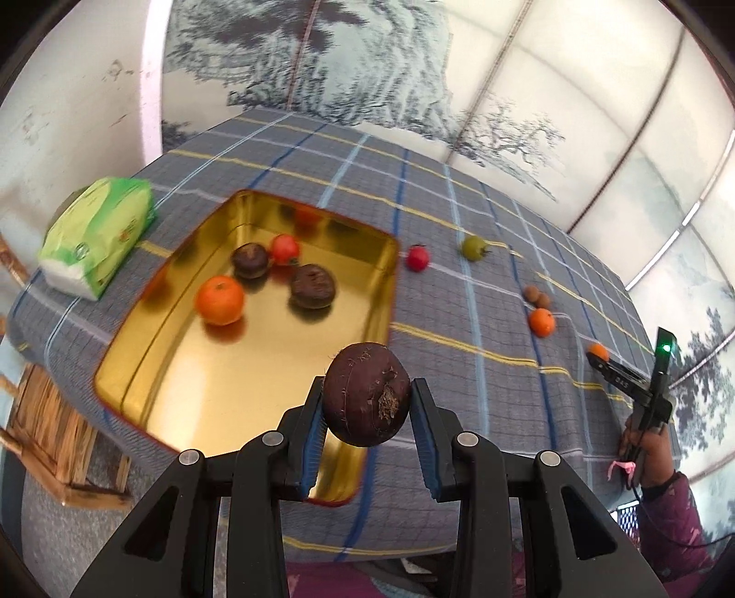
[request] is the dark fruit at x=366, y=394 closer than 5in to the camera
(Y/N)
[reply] Y
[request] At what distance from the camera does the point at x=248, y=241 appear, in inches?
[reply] It's roughly 10.8in from the lens.
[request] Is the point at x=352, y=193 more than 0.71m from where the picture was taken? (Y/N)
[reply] N
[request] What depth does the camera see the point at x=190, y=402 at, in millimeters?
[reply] The point at x=190, y=402 sits about 169mm away.
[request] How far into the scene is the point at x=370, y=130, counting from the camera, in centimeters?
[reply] 68.0cm or so.
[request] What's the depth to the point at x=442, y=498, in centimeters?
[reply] Maybe 6.2cm.
